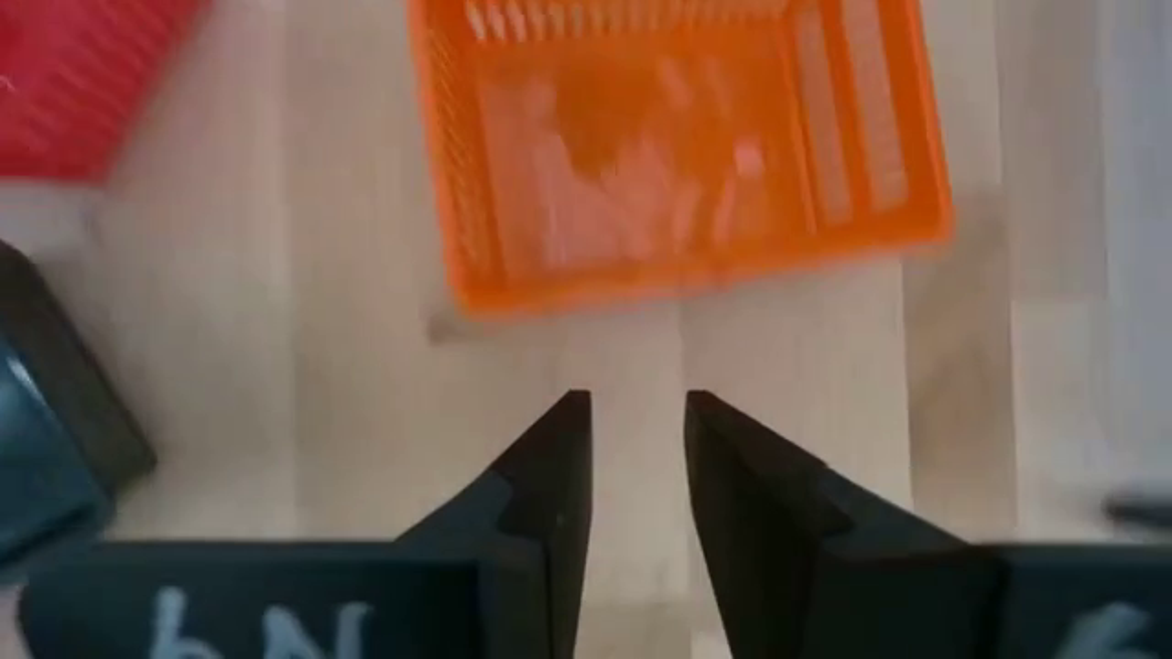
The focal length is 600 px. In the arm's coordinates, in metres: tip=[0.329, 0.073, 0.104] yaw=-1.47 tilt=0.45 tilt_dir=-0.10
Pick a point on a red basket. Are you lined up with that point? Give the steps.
Red basket: at (86, 48)
Where the gripper would land: (585, 406)
Offset right in the image: about -0.145 m
Offset up in the image: about 0.100 m
Image right, in the arm's axes = (cos(yaw), sin(yaw)) = (cos(-1.47), sin(-1.47)) = (0.101, -0.995)
Image up, in the arm's axes = (-sin(yaw), cos(yaw)) = (0.995, 0.101)
Move = offset right * image right + offset up * image up = -0.145 * (0.101, -0.995) + 0.100 * (0.995, 0.101) = (0.085, 0.154) m
Goal = tip + move = (0.329, 0.073) + (0.085, 0.154) = (0.414, 0.227) m
Length of the move = sqrt(0.085^2 + 0.154^2) = 0.176 m
Lined up (within 0.02 m)? 0.176 >= 0.02, so no
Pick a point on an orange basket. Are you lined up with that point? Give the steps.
Orange basket: at (685, 143)
Where the gripper would land: (585, 406)
Offset right in the image: about 0.036 m
Offset up in the image: about 0.098 m
Image right, in the arm's axes = (cos(yaw), sin(yaw)) = (cos(-1.47), sin(-1.47)) = (0.101, -0.995)
Image up, in the arm's axes = (-sin(yaw), cos(yaw)) = (0.995, 0.101)
Move = offset right * image right + offset up * image up = 0.036 * (0.101, -0.995) + 0.098 * (0.995, 0.101) = (0.101, -0.026) m
Goal = tip + move = (0.329, 0.073) + (0.101, -0.026) = (0.430, 0.047) m
Length of the move = sqrt(0.101^2 + (-0.026)^2) = 0.104 m
Lined up (within 0.02 m)? 0.104 >= 0.02, so no
